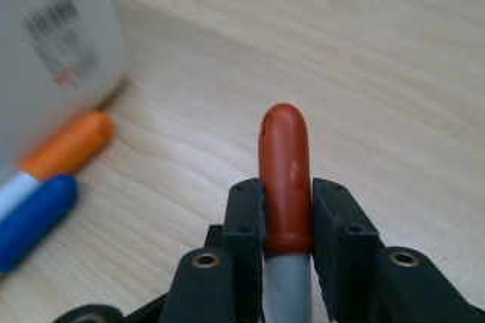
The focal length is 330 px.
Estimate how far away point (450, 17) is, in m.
0.24
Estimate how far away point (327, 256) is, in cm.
8.2
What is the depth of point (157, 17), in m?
0.25
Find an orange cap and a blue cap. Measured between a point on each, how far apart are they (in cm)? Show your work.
Orange cap: pixel (60, 156), depth ~ 15.7 cm
Blue cap: pixel (2, 247), depth ~ 13.2 cm
Difference in the image plane ~ 4.0 cm
Depth difference = 15.7 - 13.2 = 2.5 cm
Straight-line distance = sqrt(difference in the image plane**2 + depth difference**2) = sqrt(4.0**2 + 2.5**2) = 4.7 cm
